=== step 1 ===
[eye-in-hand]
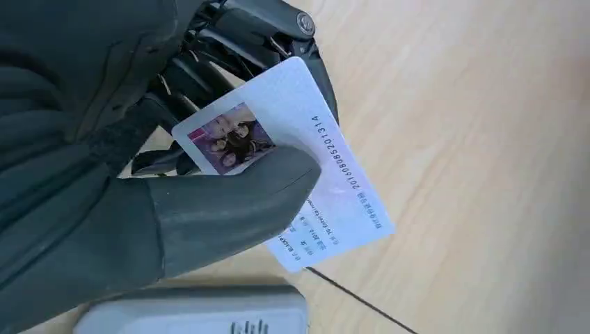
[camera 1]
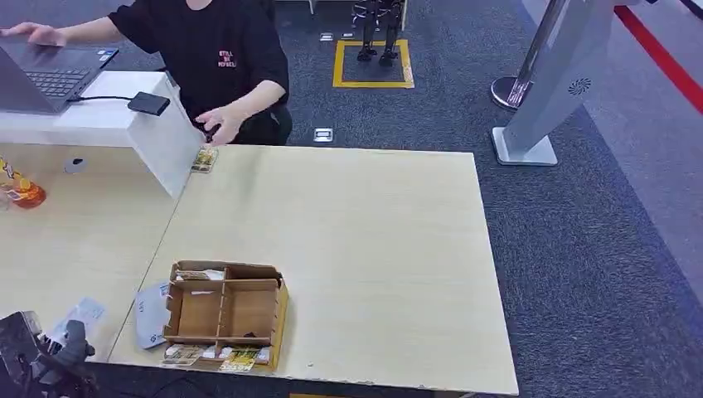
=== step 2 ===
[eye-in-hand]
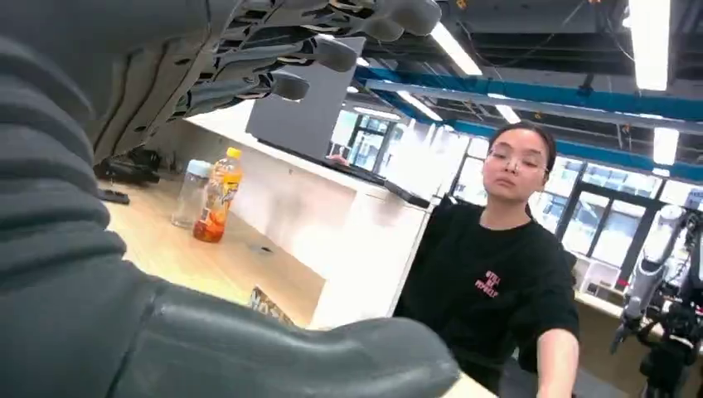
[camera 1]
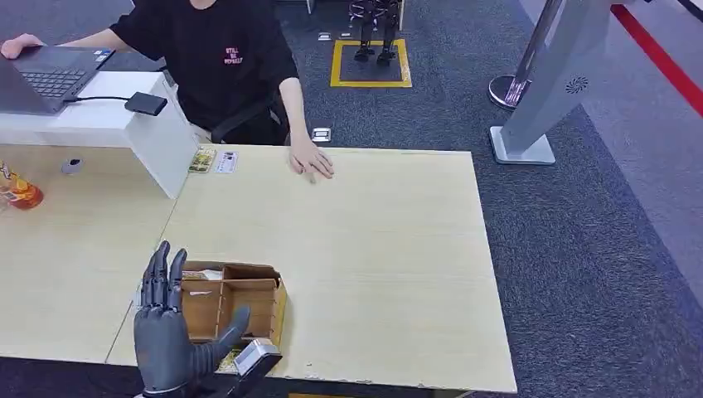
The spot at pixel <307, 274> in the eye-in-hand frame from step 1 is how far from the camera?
0.205 metres.
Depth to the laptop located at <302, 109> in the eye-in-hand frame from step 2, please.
Roughly 0.788 metres.
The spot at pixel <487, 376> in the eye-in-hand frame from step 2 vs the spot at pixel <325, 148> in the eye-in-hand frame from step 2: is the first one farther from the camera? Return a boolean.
True
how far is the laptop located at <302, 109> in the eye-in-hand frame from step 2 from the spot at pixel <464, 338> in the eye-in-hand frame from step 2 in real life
Close to 0.730 metres.
